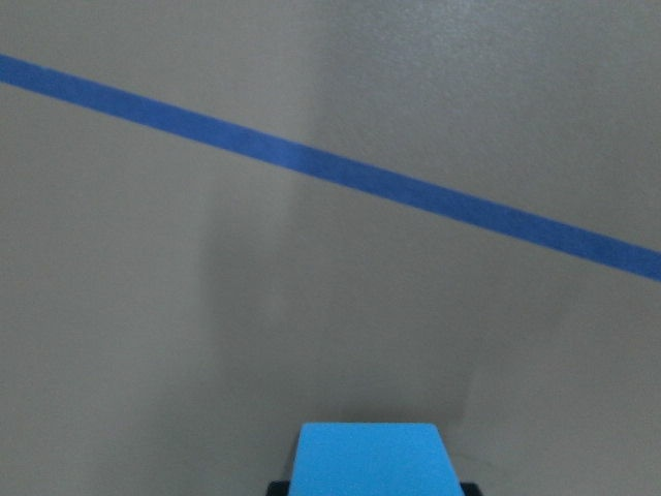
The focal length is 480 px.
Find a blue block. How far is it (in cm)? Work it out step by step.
Location: (343, 459)
Endpoints: (295, 459), (448, 459)
Apparent size = 448 - 295 = 153 px
Physical size: about 4.7 cm
Distance = focal length * physical size / apparent size = 480 * 4.7 / 153 = 14.7 cm
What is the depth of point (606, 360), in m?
0.18
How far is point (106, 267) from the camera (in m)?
0.19
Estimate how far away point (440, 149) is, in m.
0.18
